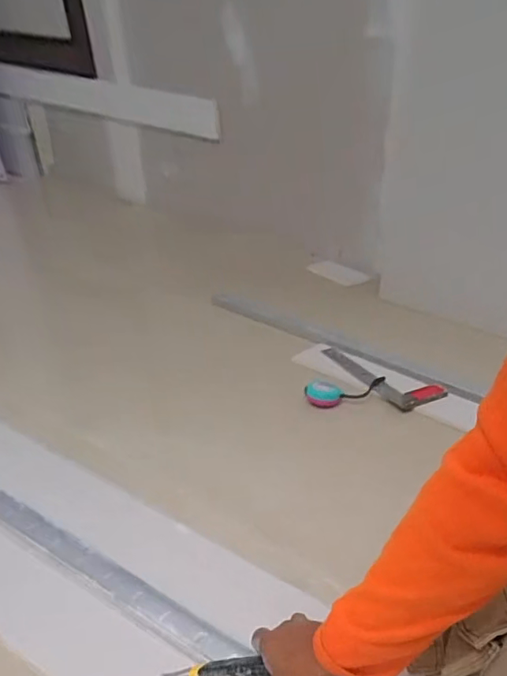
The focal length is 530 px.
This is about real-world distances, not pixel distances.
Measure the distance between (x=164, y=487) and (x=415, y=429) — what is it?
47.0 cm

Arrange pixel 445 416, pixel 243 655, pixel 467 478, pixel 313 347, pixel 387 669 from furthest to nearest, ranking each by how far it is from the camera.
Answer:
pixel 313 347 → pixel 445 416 → pixel 243 655 → pixel 387 669 → pixel 467 478

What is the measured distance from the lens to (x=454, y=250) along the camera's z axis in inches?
71.81

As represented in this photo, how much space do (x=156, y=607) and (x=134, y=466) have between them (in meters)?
0.34

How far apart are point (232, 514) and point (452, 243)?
1337 millimetres

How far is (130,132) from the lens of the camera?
99.46 inches

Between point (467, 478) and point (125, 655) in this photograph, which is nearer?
point (467, 478)

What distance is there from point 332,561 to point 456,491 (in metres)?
0.43

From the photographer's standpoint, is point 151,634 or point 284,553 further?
point 284,553

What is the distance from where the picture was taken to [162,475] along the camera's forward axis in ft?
2.87

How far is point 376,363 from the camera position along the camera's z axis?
120.1 centimetres

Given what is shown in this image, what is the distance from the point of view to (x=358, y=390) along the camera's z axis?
1.11 metres

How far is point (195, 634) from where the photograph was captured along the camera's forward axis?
55.8cm

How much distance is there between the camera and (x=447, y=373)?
4.290 feet

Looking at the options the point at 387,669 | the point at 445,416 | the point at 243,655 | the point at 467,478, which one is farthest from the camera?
the point at 445,416

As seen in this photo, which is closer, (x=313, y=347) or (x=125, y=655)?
(x=125, y=655)

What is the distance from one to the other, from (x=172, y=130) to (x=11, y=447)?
1.67m

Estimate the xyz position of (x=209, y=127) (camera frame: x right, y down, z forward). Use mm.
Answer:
(-115, -691, 2361)

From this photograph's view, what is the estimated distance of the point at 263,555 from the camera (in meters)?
0.69

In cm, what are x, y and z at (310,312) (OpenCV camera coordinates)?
(16.8, -4.6, 156.5)

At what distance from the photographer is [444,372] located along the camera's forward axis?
4.329ft

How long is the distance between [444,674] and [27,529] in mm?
583

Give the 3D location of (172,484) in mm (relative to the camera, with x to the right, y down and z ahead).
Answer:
(-126, 238, 849)
